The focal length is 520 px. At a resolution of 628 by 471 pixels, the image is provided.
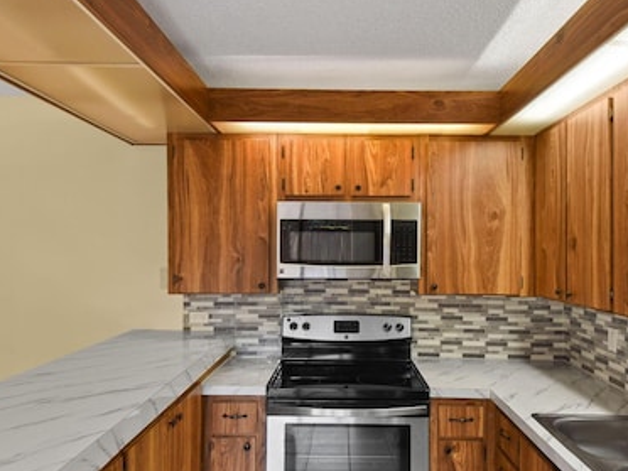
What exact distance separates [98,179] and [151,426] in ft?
6.12

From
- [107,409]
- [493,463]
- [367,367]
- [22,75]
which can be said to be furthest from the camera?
[367,367]

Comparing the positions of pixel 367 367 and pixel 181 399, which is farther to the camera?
pixel 367 367

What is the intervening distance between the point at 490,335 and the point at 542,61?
1.54 m

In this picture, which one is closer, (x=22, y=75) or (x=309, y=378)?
(x=22, y=75)

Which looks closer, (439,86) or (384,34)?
(384,34)

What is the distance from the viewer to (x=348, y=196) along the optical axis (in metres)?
2.73

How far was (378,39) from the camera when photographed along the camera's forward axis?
206 centimetres

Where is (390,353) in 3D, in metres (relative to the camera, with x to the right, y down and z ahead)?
(0.43, 0.66, 2.84)

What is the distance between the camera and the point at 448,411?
232 centimetres

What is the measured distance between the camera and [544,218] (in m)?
2.54

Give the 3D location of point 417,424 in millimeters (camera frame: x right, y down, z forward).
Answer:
(467, 850, 2277)

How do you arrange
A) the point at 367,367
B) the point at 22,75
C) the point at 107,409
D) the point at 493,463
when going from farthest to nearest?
the point at 367,367 > the point at 493,463 > the point at 22,75 > the point at 107,409

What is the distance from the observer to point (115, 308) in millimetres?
3154

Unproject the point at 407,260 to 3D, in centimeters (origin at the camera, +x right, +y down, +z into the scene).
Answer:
(48, 13, 264)

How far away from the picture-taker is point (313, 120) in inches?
102

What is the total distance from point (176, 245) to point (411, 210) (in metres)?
1.24

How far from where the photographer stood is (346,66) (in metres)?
2.36

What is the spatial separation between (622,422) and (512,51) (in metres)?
1.52

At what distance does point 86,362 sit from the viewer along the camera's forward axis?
2257mm

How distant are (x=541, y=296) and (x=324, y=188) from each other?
4.04 feet

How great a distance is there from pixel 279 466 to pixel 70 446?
4.00 feet

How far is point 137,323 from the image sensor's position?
10.4ft
